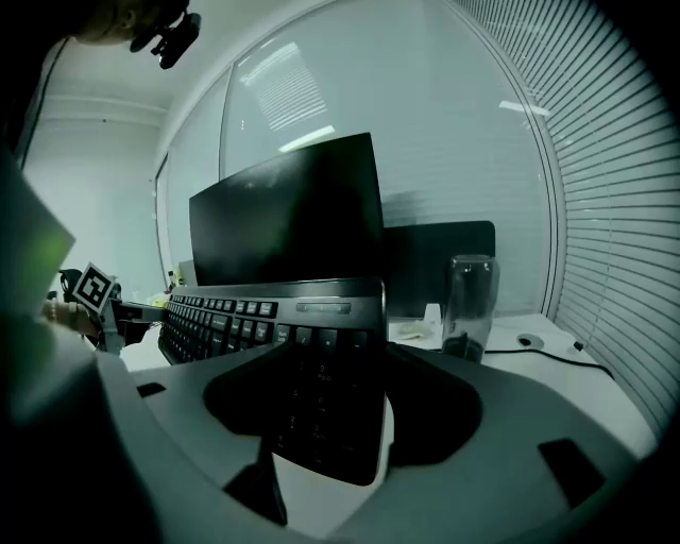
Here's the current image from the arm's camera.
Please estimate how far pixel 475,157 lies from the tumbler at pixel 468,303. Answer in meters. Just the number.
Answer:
0.390
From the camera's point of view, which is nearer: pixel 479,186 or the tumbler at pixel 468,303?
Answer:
tumbler at pixel 468,303
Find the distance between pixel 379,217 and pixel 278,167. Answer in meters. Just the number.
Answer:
0.264
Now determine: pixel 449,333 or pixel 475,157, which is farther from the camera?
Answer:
pixel 475,157
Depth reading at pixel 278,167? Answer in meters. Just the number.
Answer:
0.330
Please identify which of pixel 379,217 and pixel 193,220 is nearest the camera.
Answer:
pixel 379,217
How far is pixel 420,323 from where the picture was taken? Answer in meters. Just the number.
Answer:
0.364
